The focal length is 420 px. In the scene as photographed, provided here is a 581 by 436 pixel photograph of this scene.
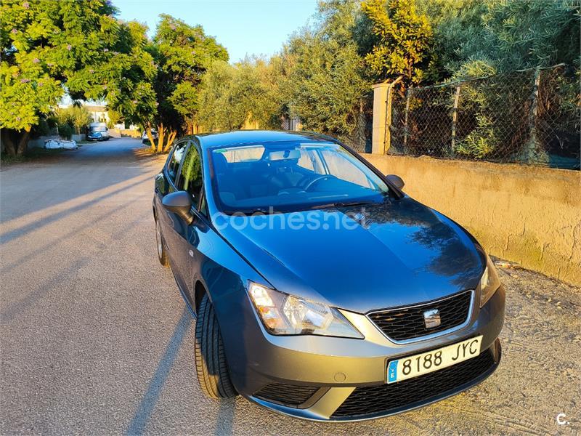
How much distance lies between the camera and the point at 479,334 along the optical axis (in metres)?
2.21

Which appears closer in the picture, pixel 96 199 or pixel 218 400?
pixel 218 400

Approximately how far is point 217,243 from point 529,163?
424 centimetres

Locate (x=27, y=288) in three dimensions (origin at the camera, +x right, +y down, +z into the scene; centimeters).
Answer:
(-271, 72, 437)

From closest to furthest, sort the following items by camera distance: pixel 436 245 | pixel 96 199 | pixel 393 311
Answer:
pixel 393 311 < pixel 436 245 < pixel 96 199

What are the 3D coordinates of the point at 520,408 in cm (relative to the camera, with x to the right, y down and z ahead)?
(132, 109, 244)

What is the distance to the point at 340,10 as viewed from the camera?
1136cm

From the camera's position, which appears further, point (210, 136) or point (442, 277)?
point (210, 136)

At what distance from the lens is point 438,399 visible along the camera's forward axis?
83.1 inches

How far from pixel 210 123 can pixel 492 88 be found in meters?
18.6

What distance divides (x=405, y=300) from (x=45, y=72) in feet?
65.6

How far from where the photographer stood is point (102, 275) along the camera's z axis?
4699mm

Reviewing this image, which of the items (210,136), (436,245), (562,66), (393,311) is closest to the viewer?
(393,311)

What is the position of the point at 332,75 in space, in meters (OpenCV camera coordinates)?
(0.97, -3.23, 9.66)

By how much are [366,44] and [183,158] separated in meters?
6.85

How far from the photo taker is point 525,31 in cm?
571

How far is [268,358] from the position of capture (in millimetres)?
2023

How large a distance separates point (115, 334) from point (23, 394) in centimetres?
80

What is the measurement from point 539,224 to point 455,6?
6.85m

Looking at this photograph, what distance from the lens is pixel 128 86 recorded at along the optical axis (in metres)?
19.3

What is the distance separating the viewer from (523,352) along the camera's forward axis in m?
3.04

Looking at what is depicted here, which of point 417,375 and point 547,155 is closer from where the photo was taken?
point 417,375

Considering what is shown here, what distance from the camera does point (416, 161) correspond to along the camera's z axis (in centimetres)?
639
